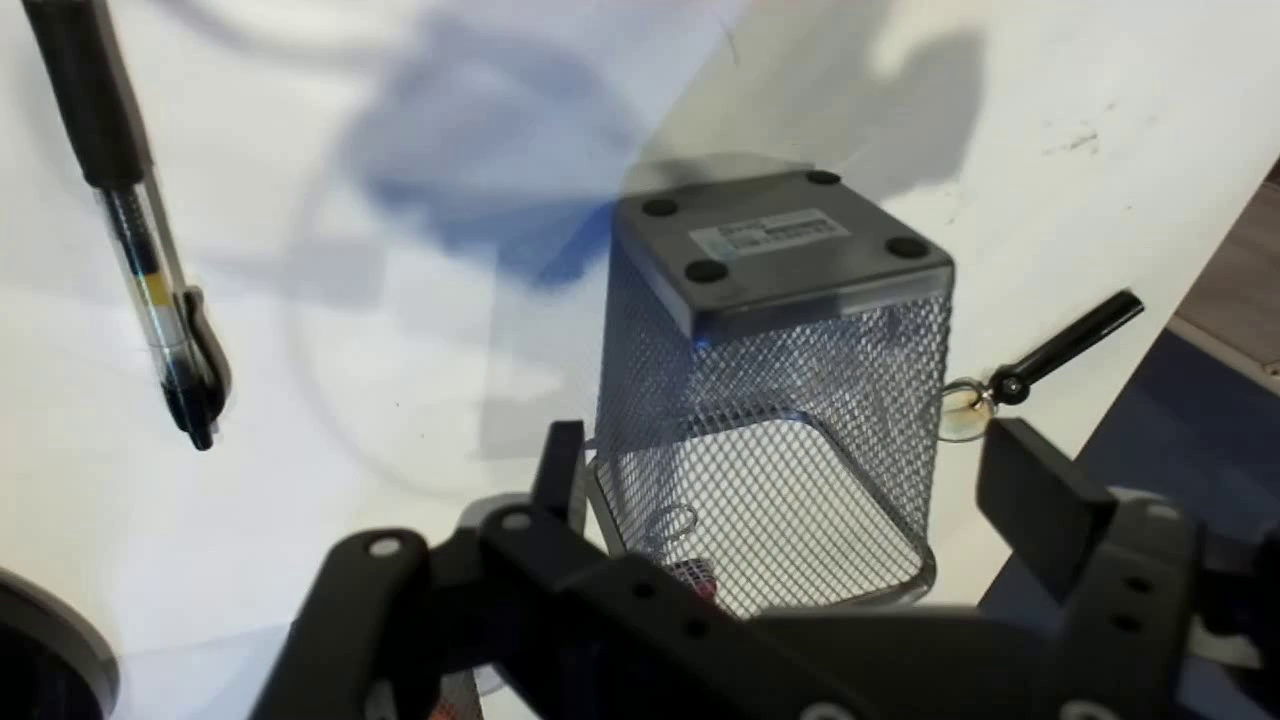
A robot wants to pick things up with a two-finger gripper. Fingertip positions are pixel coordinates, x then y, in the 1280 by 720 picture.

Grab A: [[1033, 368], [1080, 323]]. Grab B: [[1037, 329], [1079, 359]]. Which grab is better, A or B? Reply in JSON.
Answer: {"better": "B", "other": "too_narrow"}

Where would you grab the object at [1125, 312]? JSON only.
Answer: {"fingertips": [[1100, 279], [1112, 339]]}

